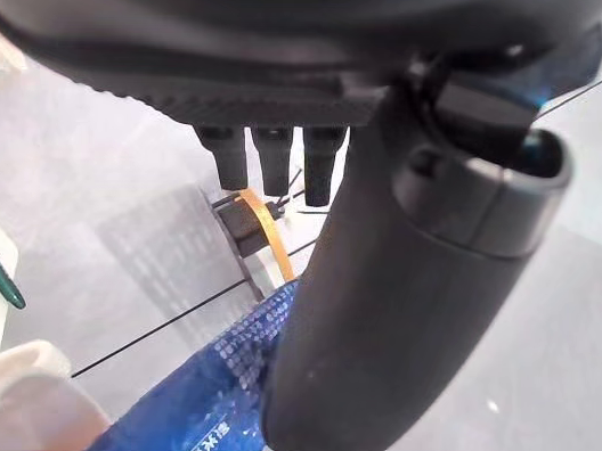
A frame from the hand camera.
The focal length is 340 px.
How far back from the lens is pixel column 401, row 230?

~5.5 centimetres

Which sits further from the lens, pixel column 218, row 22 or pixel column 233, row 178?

pixel column 233, row 178

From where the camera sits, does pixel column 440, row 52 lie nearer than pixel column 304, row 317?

yes

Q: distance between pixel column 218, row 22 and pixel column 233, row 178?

~10.7 centimetres

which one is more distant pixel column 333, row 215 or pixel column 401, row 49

pixel column 333, row 215

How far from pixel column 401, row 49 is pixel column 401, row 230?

~2.6 centimetres

